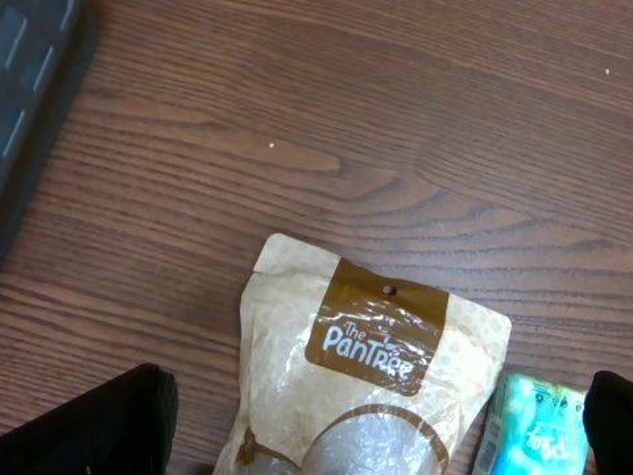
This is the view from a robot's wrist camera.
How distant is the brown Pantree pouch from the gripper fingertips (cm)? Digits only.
13.7

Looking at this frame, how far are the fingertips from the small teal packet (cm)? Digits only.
17.7

